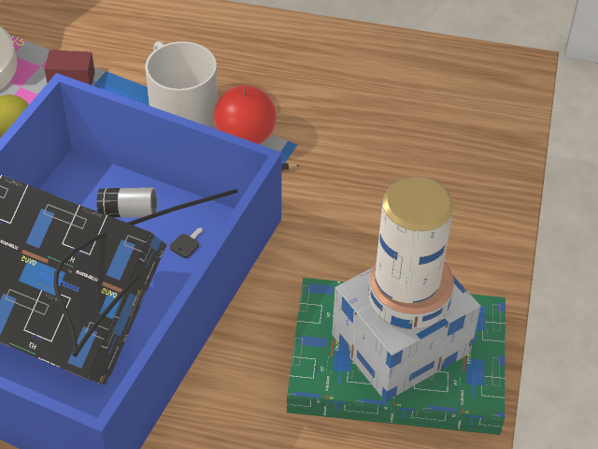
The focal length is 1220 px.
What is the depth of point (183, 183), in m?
1.501
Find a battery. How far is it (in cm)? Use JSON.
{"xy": [126, 202], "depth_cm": 134.7}
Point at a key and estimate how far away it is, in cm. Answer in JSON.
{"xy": [186, 244], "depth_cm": 145.1}
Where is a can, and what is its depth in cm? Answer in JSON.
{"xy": [413, 238], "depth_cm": 113.1}
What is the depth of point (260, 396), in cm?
132.8
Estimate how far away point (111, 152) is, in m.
1.518
